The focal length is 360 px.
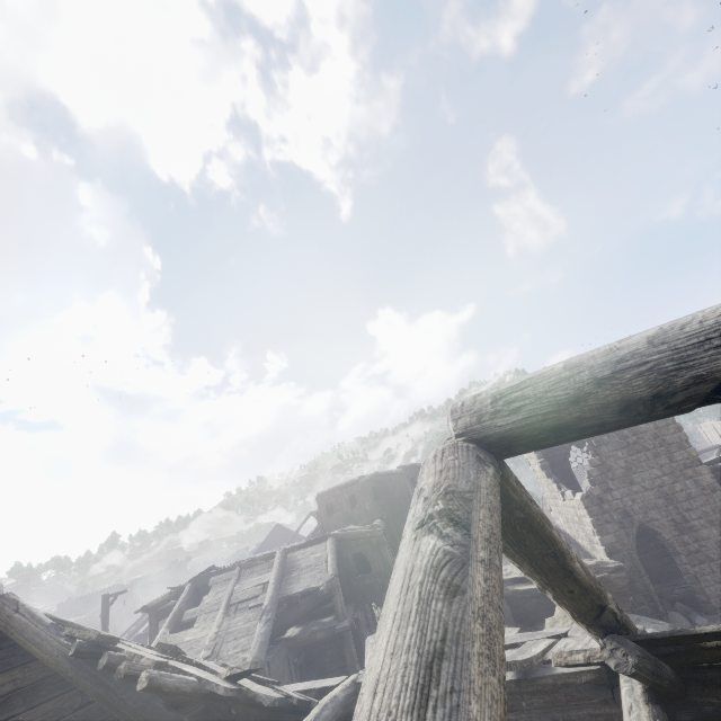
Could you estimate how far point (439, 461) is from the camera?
2.08 meters

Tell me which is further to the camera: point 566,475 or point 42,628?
point 566,475

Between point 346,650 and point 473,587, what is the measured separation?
1614 cm

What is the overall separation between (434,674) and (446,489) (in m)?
0.82

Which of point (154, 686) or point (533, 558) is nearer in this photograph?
point (533, 558)

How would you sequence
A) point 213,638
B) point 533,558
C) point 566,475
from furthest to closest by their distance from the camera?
point 566,475, point 213,638, point 533,558

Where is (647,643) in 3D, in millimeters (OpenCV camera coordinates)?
(2742, 2709, 3447)

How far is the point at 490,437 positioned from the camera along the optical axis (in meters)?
2.12

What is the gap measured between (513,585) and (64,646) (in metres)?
16.9

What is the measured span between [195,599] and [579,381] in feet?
68.0

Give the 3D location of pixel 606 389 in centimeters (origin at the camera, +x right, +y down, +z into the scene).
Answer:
(123, 14, 180)

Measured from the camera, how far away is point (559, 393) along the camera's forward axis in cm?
193

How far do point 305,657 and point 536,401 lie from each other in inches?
743

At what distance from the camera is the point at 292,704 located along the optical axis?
6.36 metres

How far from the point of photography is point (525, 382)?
6.91 ft

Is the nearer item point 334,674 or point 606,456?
point 334,674

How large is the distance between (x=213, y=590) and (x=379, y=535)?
7.81 m

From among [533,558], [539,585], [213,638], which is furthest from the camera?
[213,638]

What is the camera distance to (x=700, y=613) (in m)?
15.8

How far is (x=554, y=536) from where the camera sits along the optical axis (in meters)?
2.72

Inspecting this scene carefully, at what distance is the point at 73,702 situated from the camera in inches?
268

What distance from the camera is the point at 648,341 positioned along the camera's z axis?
1763mm

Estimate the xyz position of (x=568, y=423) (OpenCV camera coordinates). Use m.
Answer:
(1.10, 0.33, 1.91)
